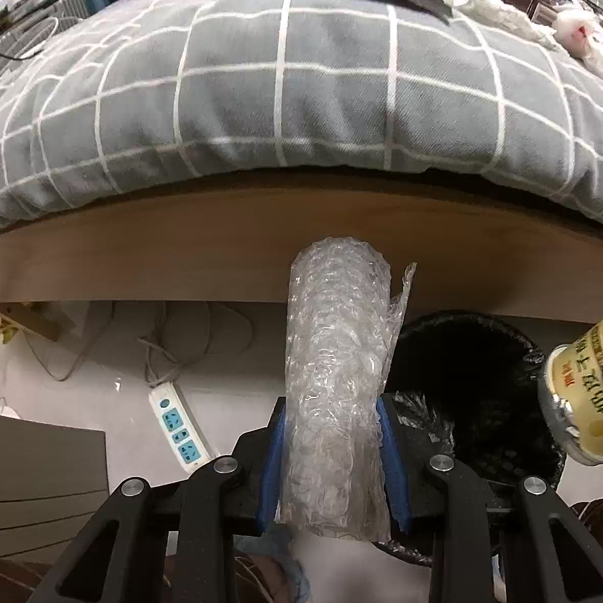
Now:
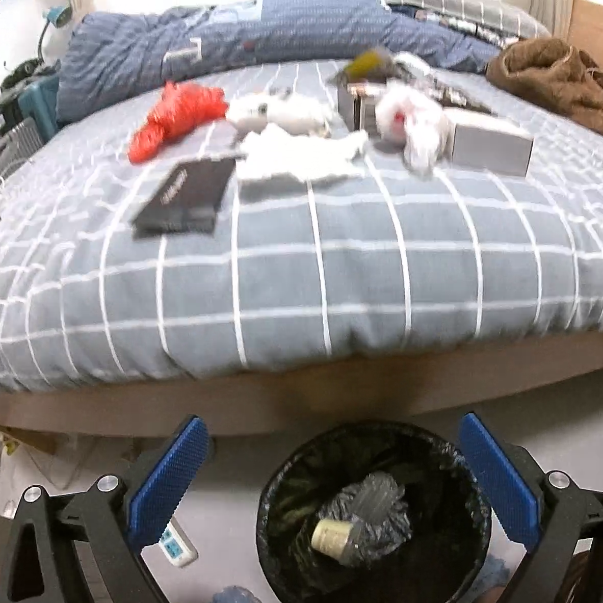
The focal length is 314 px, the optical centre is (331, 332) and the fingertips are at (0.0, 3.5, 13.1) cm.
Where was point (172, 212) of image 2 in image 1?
out of view
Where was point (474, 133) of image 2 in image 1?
out of view
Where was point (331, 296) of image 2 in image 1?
[577, 128]
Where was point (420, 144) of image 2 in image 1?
out of view
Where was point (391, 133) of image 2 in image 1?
[570, 41]
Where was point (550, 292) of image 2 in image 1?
out of view
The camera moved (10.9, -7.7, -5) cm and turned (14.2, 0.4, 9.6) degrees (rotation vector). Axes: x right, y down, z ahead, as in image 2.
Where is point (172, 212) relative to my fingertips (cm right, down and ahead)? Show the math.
Match in image 1: out of view, so can't triangulate
Depth by eye ≈ 17.8 cm
Right of the camera ≈ -10.6 cm
Down from the camera ≈ -8.0 cm
Offset = (right, down, depth) - fingertips = (-10.6, -8.0, 17.8) - (0.0, 3.5, 13.1) = (-10.6, -11.5, 4.7) cm
If I closed now, would that point be between the fingertips? no
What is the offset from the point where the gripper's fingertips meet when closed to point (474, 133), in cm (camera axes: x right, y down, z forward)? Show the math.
Match in image 1: out of view, so can't triangulate
Depth by eye ≈ 19.1 cm
Right of the camera ≈ 11.2 cm
Down from the camera ≈ -15.6 cm
Offset = (right, down, depth) - fingertips = (11.2, -15.6, 19.1) - (0.0, 3.5, 13.1) = (11.2, -19.1, 6.0) cm
If I closed now, would that point be between the fingertips? no
